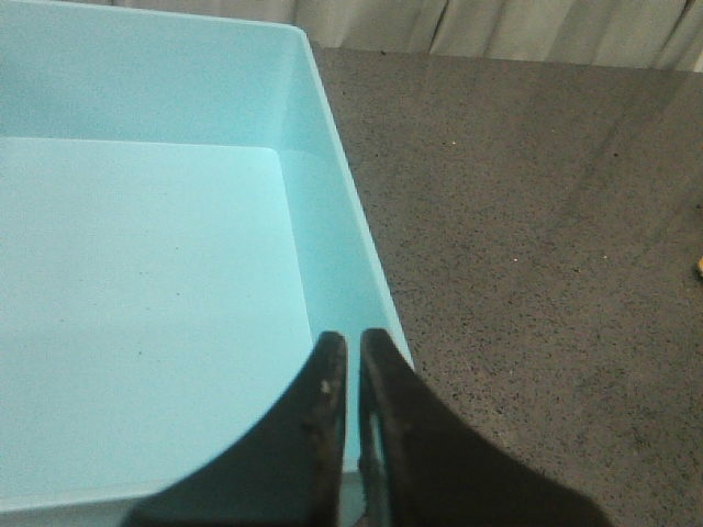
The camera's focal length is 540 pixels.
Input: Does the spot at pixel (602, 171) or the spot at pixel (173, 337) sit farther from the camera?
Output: the spot at pixel (602, 171)
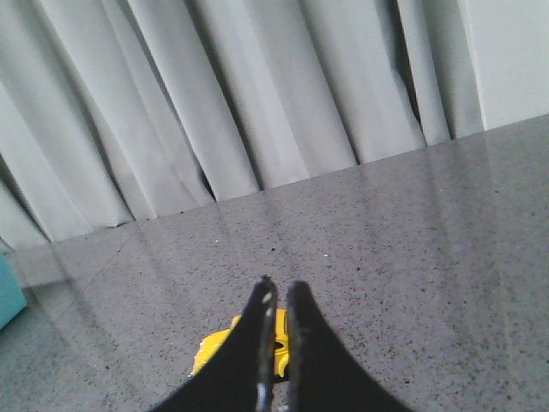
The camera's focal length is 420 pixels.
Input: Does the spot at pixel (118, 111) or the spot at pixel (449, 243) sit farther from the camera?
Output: the spot at pixel (118, 111)
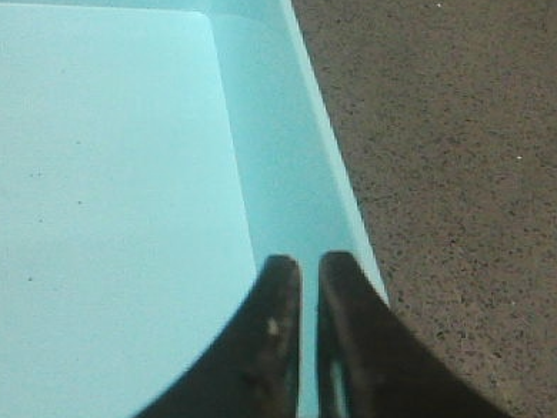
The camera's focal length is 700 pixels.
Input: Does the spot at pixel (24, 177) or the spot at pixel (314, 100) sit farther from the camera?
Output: the spot at pixel (24, 177)
